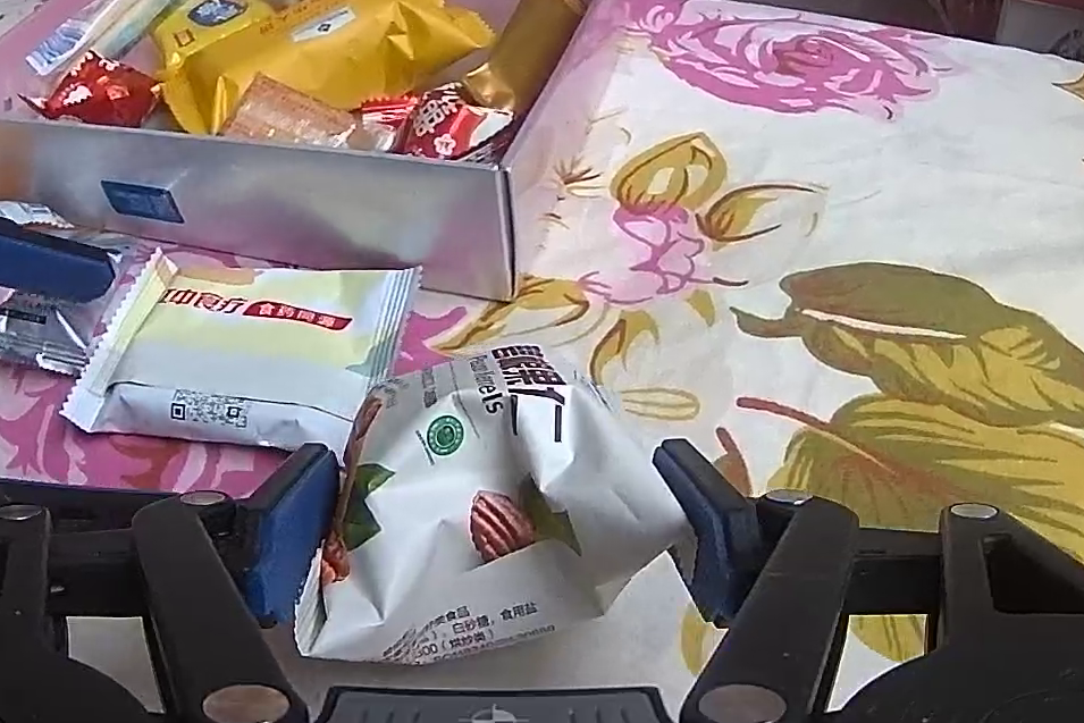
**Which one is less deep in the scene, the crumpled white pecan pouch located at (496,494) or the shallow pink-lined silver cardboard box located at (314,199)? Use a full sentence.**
Of the crumpled white pecan pouch located at (496,494) and the shallow pink-lined silver cardboard box located at (314,199), the camera is closer to the crumpled white pecan pouch.

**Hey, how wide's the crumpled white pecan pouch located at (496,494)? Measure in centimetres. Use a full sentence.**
For the crumpled white pecan pouch located at (496,494), the width is 5.1 centimetres.

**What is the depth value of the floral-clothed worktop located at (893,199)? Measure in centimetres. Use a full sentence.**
The camera sees the floral-clothed worktop located at (893,199) at a depth of 26.1 centimetres.

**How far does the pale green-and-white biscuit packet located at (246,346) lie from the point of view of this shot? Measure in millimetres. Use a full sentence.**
Looking through the camera, the pale green-and-white biscuit packet located at (246,346) is about 215 millimetres away.

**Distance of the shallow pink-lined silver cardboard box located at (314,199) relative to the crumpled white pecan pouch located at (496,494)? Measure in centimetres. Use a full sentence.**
The distance of the crumpled white pecan pouch located at (496,494) from the shallow pink-lined silver cardboard box located at (314,199) is about 13.2 centimetres.

